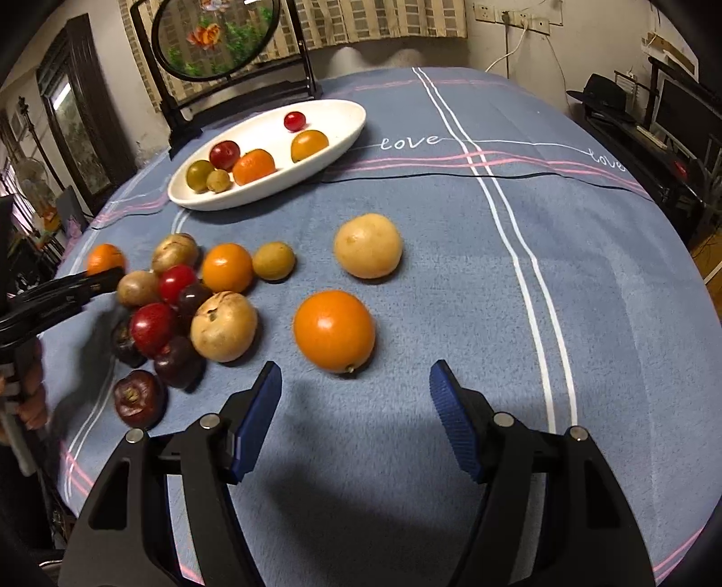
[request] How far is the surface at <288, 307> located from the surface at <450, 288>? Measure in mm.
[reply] 96
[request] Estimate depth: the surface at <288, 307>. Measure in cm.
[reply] 16.5
